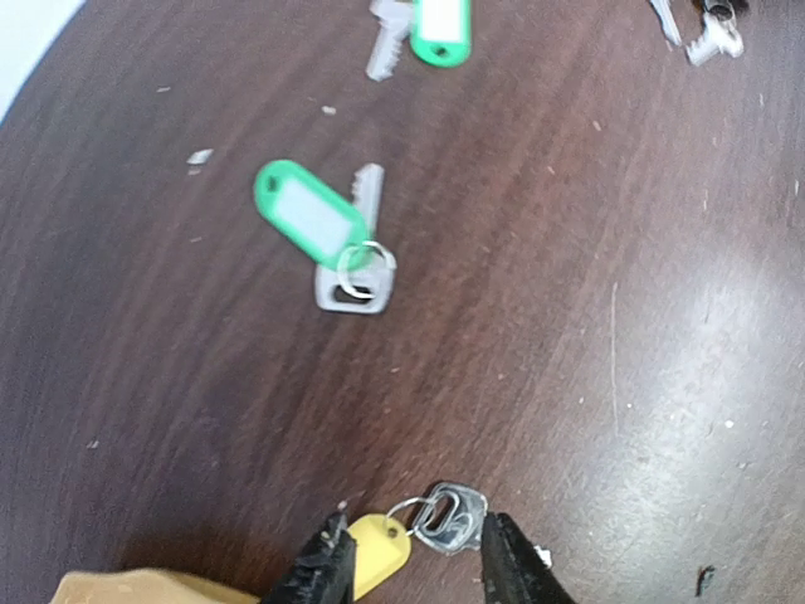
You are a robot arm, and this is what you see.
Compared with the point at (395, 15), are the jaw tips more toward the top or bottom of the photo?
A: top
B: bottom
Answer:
B
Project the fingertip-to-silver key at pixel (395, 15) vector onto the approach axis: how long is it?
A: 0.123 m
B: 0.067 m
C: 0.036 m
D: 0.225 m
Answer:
A
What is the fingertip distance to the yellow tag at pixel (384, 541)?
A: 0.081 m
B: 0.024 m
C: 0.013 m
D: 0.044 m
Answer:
D
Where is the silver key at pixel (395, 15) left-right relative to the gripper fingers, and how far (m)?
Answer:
Left by 0.011 m.
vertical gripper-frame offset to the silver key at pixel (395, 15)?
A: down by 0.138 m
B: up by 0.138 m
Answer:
B
